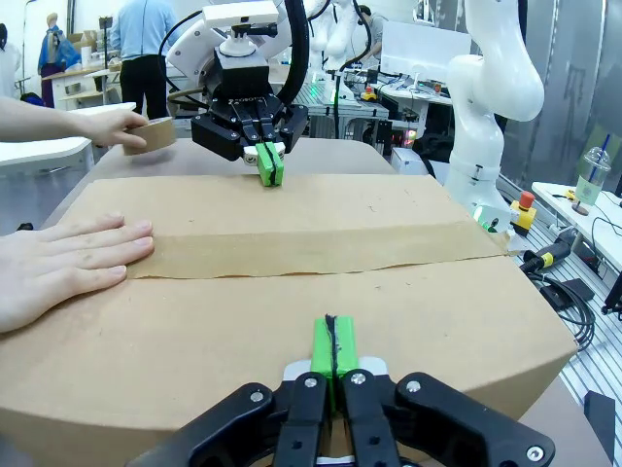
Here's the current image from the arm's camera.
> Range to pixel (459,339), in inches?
Approx. 7.0 inches
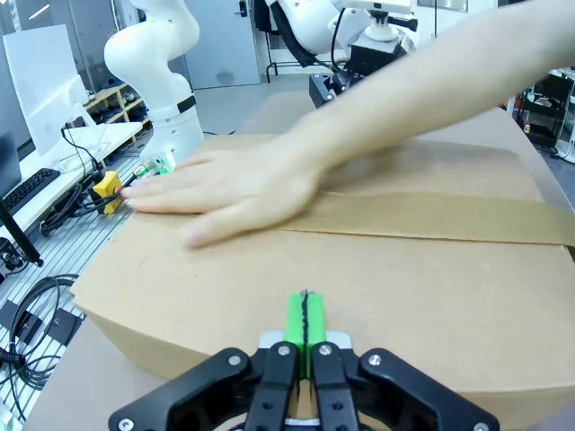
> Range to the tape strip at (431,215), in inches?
Approx. 8.5 inches
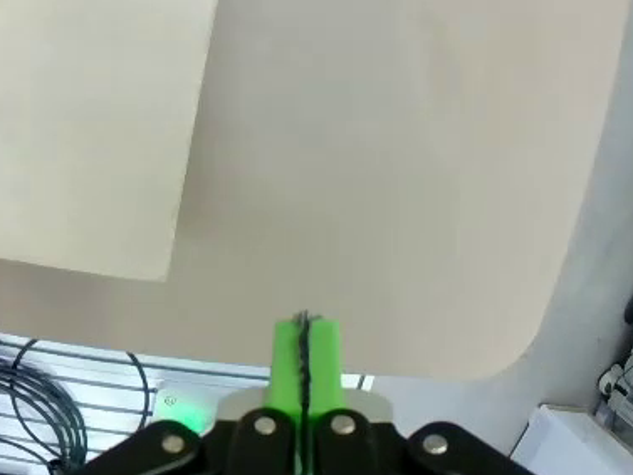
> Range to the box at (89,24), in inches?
Approx. 9.6 inches
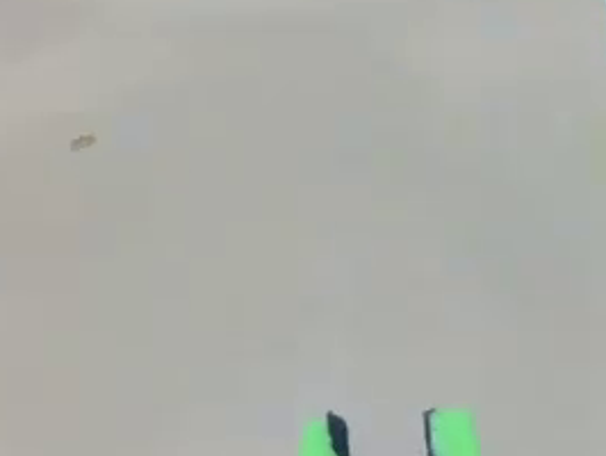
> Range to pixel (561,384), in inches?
Approx. 17.6 inches
